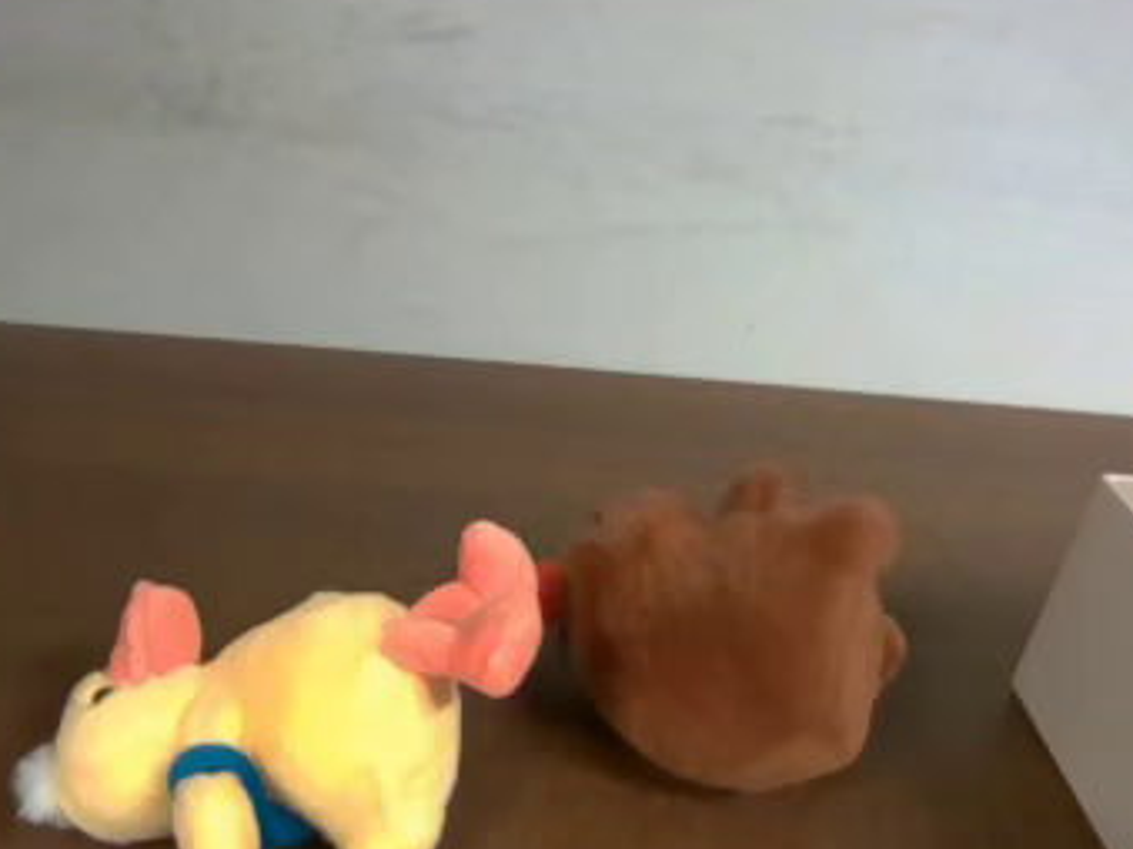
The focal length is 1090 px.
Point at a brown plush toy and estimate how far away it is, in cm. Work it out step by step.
Pixel: (736, 640)
Edges: (576, 670), (880, 603)
Span in the image = sqrt((880 - 576)^2 + (670 - 603)^2) = 311 px
True span ≈ 9.7 cm
Distance from the camera = focal length * true span / span in the image = 1090 * 9.7 / 311 = 34.0 cm
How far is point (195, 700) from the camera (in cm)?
29.3
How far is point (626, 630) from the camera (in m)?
0.337
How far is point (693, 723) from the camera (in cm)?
33.2
